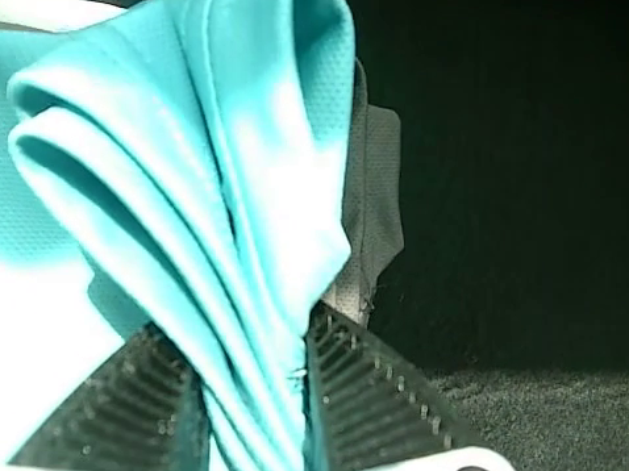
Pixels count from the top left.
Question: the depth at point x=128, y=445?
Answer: 8.6 cm

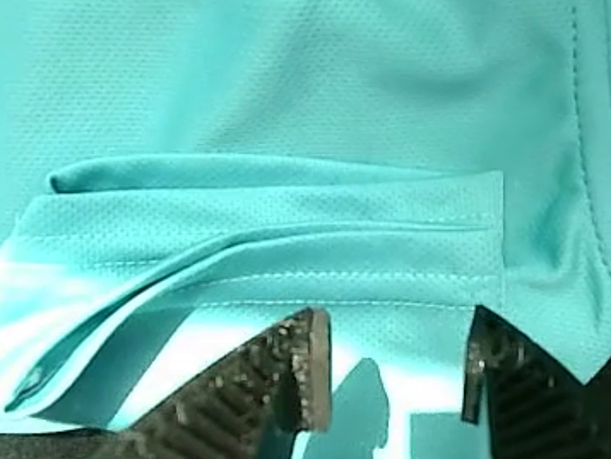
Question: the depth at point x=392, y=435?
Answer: 16.8 cm

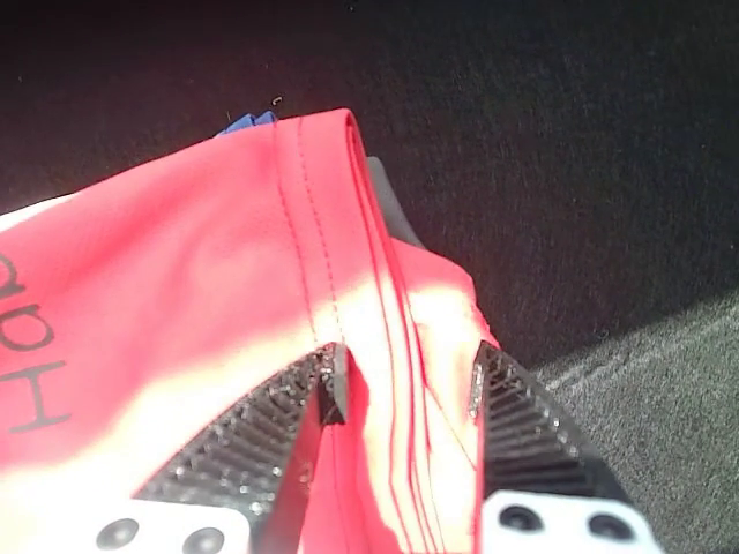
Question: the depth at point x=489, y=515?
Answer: 7.6 cm

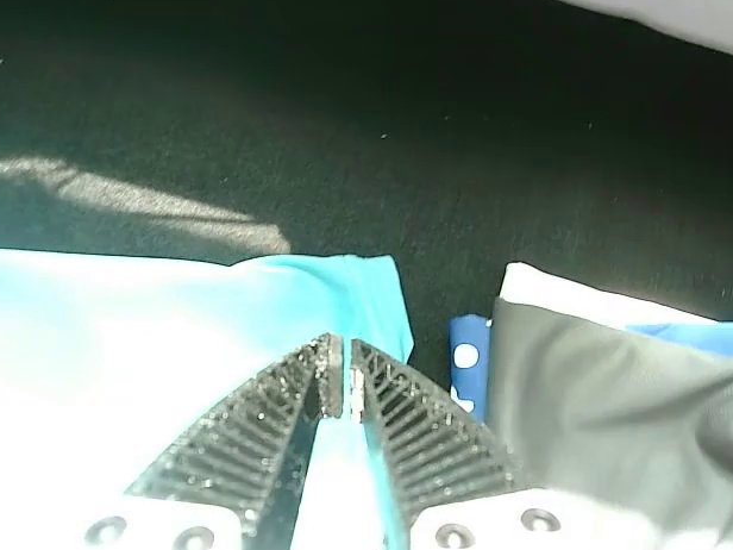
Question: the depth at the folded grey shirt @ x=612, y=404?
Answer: 24.8 cm

